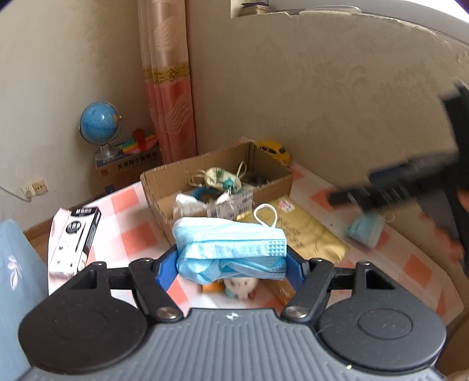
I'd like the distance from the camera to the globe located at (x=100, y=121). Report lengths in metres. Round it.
~0.81 m
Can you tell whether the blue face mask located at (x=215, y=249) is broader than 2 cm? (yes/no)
yes
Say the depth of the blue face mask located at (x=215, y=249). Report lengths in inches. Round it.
~5 in
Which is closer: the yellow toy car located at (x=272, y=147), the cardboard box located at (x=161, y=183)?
the cardboard box
